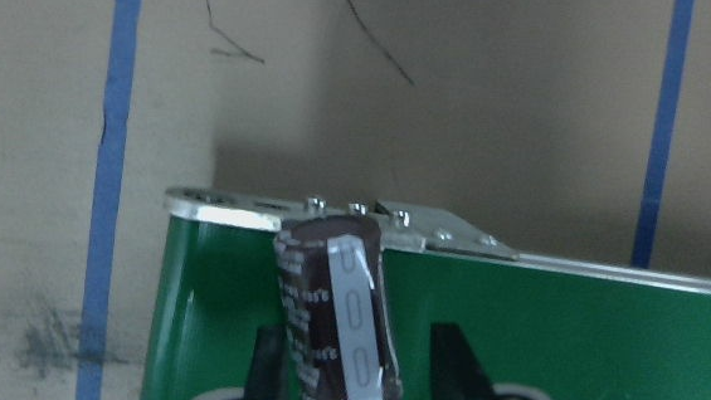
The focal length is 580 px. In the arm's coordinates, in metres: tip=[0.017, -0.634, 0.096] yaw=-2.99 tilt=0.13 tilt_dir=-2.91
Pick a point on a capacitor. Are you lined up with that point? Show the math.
Capacitor: at (329, 255)
Going straight down, the gripper lands at: (356, 359)
Offset right in the image ~ -0.008 m
Offset up in the image ~ 0.029 m
Image right, in the arm's axes = (cos(yaw), sin(yaw)) = (cos(-2.99), sin(-2.99)) = (-0.989, -0.151)
Image up, in the arm's axes = (-sin(yaw), cos(yaw)) = (0.151, -0.989)
Move = offset right * image right + offset up * image up = -0.008 * (-0.989, -0.151) + 0.029 * (0.151, -0.989) = (0.012, -0.027) m
Target = tip + move = (0.017, -0.634) + (0.012, -0.027) = (0.029, -0.661) m
Distance to move = sqrt(0.012**2 + (-0.027)**2) = 0.030 m
Lined up (within 0.02 m)? 0.030 >= 0.02, so no
